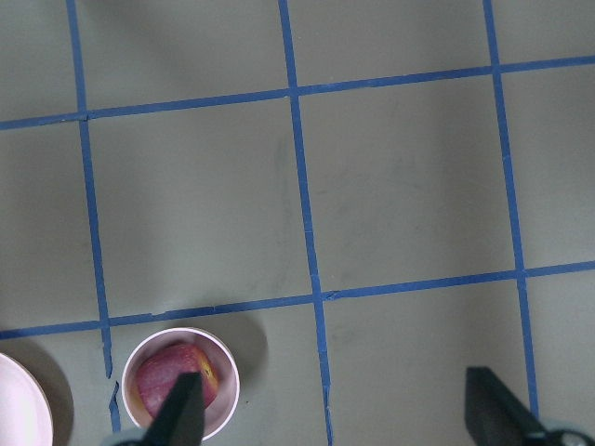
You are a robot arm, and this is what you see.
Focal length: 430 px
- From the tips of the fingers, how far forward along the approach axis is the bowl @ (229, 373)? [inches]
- 12.2 in
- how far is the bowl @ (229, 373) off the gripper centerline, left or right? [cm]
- 9.3 cm to the left
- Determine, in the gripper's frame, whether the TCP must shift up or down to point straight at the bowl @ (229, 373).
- down
